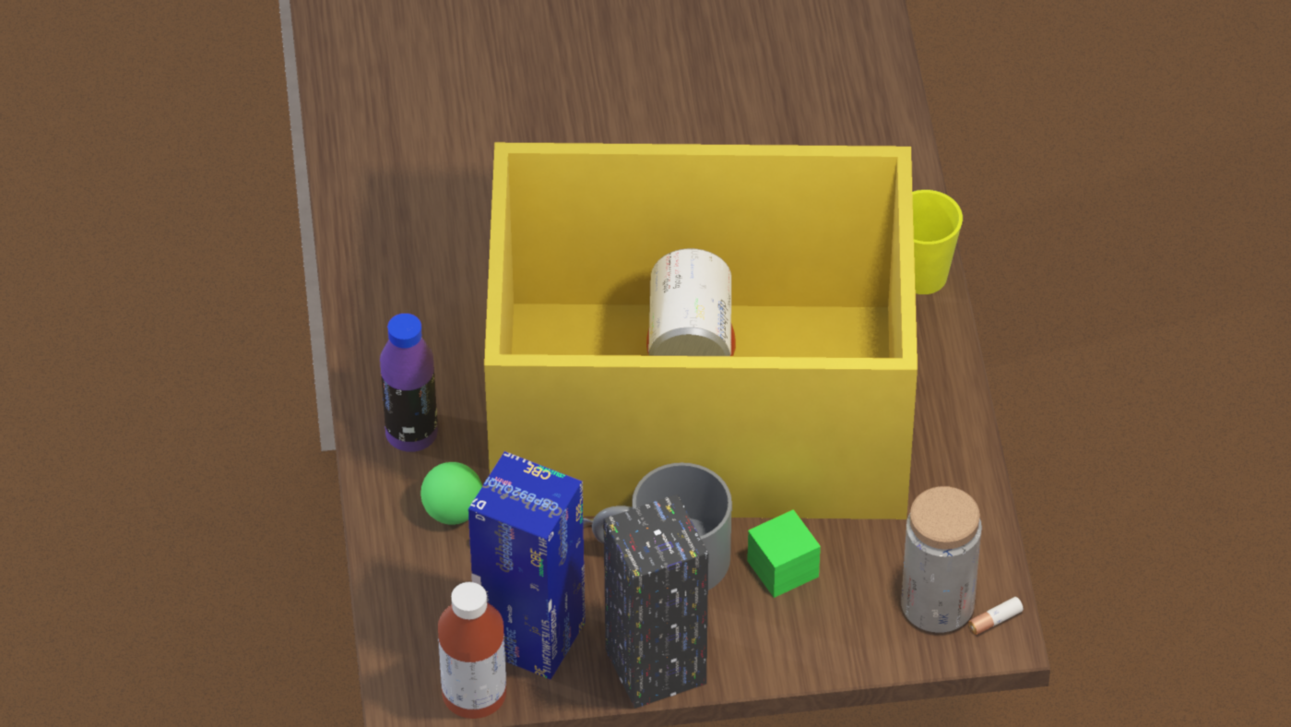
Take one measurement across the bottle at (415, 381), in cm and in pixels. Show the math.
True size ≈ 4.9 cm
Endpoints: (381, 384), (435, 380)
Apparent size = √((435 − 381)² + (384 − 380)²) = 54 px
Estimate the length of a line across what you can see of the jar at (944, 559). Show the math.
True size ≈ 6.5 cm
Endpoints: (904, 556), (978, 562)
Apparent size = √((978 − 904)² + (562 − 556)²) = 74 px
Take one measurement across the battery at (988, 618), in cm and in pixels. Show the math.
True size ≈ 5.2 cm
Endpoints: (970, 628), (1020, 603)
Apparent size = √((1020 − 970)² + (628 − 603)²) = 56 px
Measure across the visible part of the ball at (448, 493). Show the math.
True size ≈ 5.6 cm
Endpoints: (437, 520), (461, 463)
Apparent size = √((461 − 437)² + (520 − 463)²) = 62 px
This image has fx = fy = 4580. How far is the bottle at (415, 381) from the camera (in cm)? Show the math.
Distance = focal length × true size ÷ apparent size = 4580 × 4.9 ÷ 54 = 415.6 cm
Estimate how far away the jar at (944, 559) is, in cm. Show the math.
Distance = focal length × true size ÷ apparent size = 4580 × 6.5 ÷ 74 = 402.3 cm
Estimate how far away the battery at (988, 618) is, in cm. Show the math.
Distance = focal length × true size ÷ apparent size = 4580 × 5.2 ÷ 56 = 425.3 cm
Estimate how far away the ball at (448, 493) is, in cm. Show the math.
Distance = focal length × true size ÷ apparent size = 4580 × 5.6 ÷ 62 = 413.7 cm
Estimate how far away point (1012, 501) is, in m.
4.207
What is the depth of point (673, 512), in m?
3.953
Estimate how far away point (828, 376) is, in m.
4.032
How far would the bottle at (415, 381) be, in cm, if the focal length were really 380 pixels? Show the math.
Distance = focal length × true size ÷ apparent size = 380 × 4.9 ÷ 54 = 34.5 cm
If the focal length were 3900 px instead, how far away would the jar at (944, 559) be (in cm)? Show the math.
Distance = focal length × true size ÷ apparent size = 3900 × 6.5 ÷ 74 = 342.6 cm
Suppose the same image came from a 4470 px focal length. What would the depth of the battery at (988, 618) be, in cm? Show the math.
Distance = focal length × true size ÷ apparent size = 4470 × 5.2 ÷ 56 = 415.1 cm
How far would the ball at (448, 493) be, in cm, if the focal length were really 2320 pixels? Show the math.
Distance = focal length × true size ÷ apparent size = 2320 × 5.6 ÷ 62 = 209.5 cm
